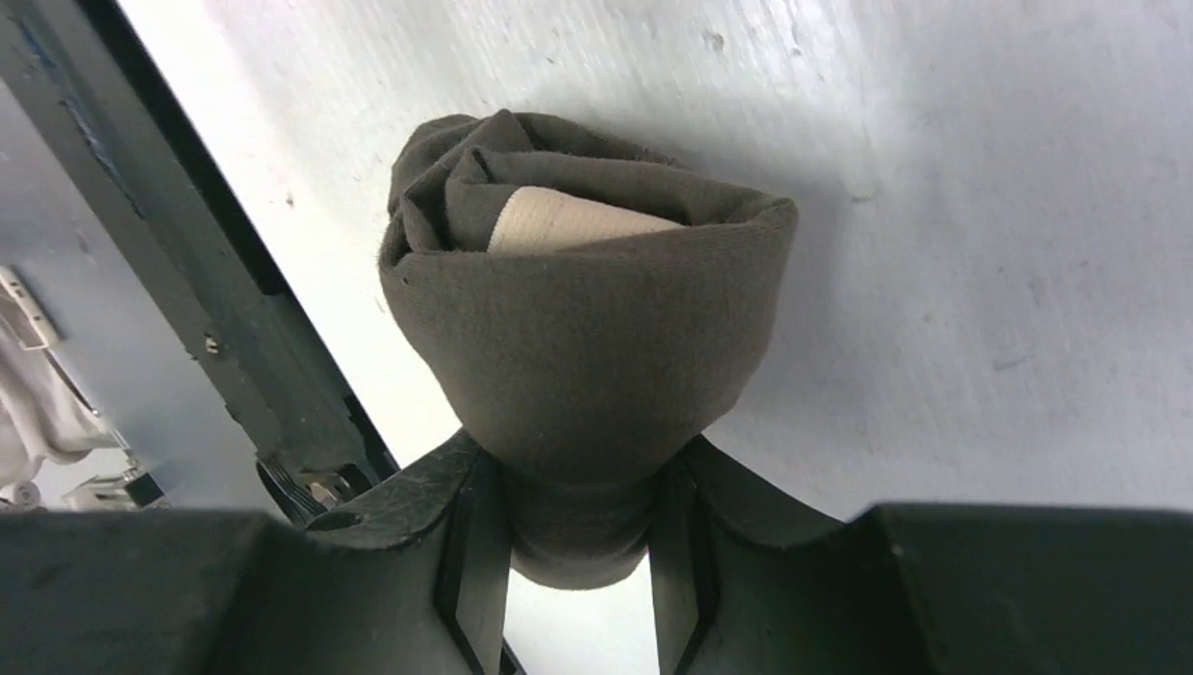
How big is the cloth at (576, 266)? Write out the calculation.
True size ≈ 6.6 cm
Edges: (505, 481), (619, 139)
Size in the image = √((619 − 505)² + (481 − 139)²) = 360 px
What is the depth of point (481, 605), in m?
0.099
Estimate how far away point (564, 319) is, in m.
0.082
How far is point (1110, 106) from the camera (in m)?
0.083
